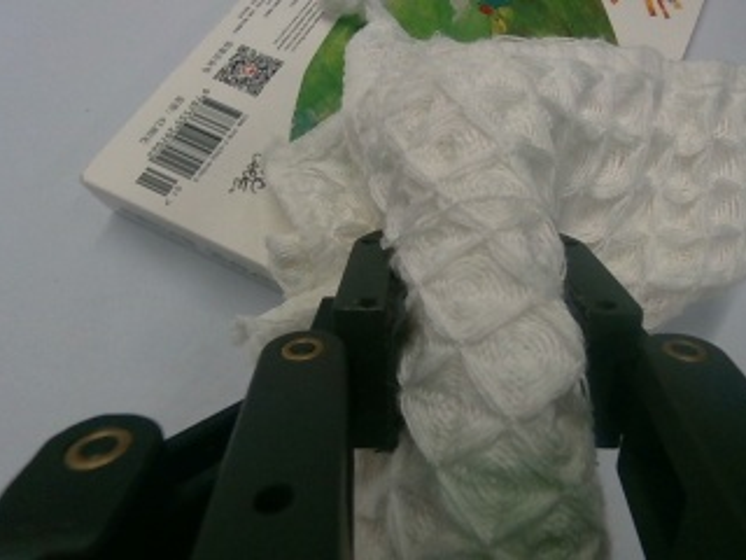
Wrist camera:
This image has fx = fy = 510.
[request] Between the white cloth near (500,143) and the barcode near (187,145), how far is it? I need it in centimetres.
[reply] 9.0 centimetres
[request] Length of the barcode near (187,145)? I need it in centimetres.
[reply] 2.3 centimetres
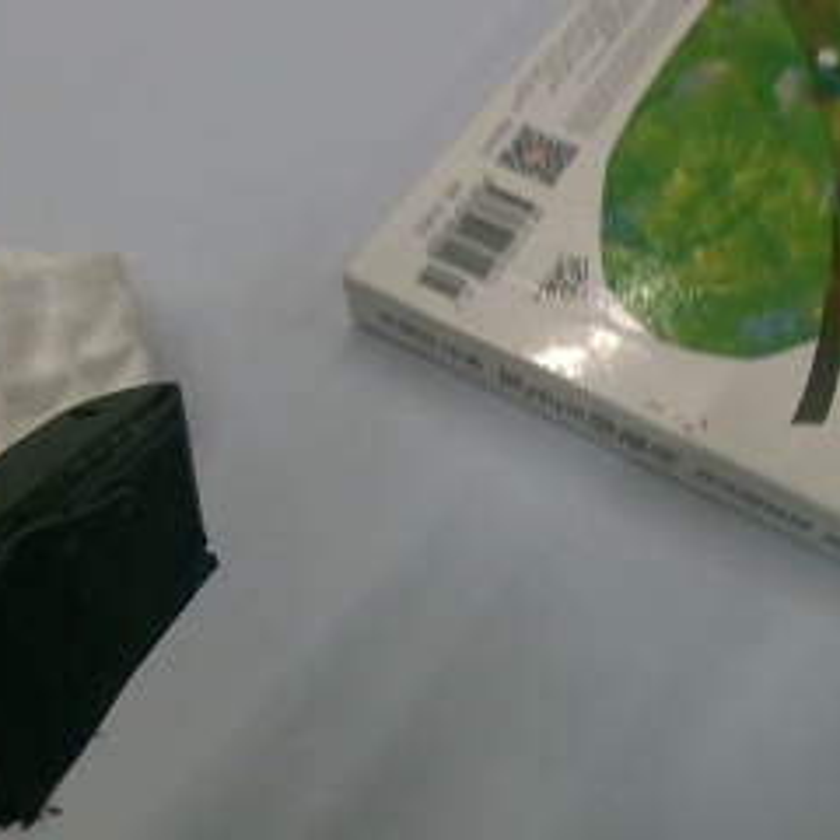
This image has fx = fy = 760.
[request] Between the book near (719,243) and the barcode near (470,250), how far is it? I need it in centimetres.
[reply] 5.2 centimetres
